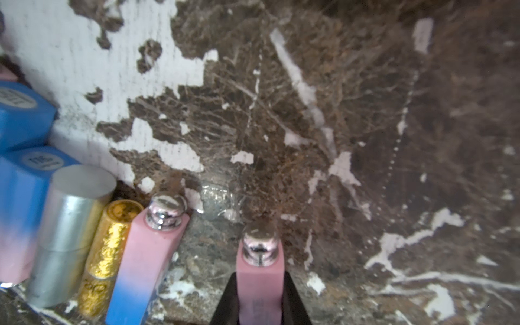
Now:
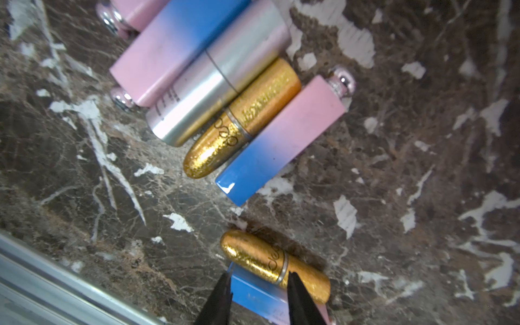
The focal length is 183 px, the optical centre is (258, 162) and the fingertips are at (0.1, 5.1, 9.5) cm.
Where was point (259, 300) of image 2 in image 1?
out of view
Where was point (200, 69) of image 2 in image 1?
[40, 254]
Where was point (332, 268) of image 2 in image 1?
out of view
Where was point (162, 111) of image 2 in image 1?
[33, 291]
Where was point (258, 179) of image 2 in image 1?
[138, 310]
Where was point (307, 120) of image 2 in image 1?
[143, 258]
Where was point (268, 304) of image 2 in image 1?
out of view
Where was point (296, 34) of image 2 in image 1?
[126, 167]
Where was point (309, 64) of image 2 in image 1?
[150, 186]
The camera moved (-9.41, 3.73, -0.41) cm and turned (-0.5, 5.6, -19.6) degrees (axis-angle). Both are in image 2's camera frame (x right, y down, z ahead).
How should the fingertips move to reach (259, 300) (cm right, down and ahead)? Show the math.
Same point in image 1: out of view, so can't triangulate
Depth: about 11.3 cm
Right of the camera: about 0.1 cm
Down from the camera: about 8.0 cm
From the fingertips = (right, down, depth) - fingertips = (0.1, 8.0, 11.3) - (0.1, 5.1, 9.5) = (0.0, 2.9, 1.8) cm
Between the fingers? no
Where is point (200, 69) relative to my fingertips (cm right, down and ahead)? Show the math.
Same point in image 1: (40, 254)
Lens distortion: small
With the camera's turn undone = (40, 254) rotated by (0.5, -5.6, 19.6) degrees = (-30, 172)
Shift in x = -30 - 200 = -230 px
Pixels from centre = -30 - 258 = -288 px
Depth = (focal length * move right - pixels from centre * move ahead) / shift = (183 * (-9.41) - (-288) * (-0.41)) / (-230) = (-1722.03 - 118.08) / (-230) = -1840.11 / (-230) = 8.0 cm
Right of the camera: about -2.5 cm
Down from the camera: about -3.8 cm
From the fingertips = (right, down, depth) - fingertips = (-2.5, -3.8, 8.0) - (0.1, 5.1, 9.5) = (-2.6, -8.9, -1.5) cm
Between the fingers? no
